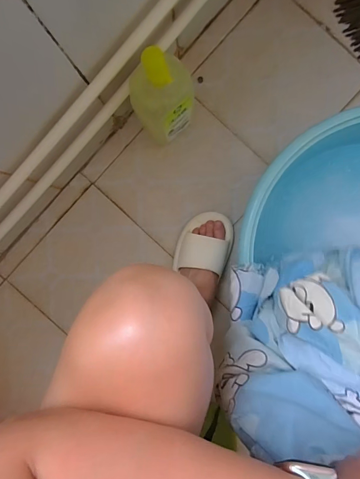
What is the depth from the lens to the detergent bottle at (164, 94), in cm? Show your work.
Edge pixels: (157, 46), (157, 142)
Real size across the view ≈ 17.5 cm
Apparent size = 142 - 46 = 96 px
Focal length ≈ 320 px
Distance from the camera = focal length × real size / apparent size = 320 × 17.5 / 96 = 58.3 cm
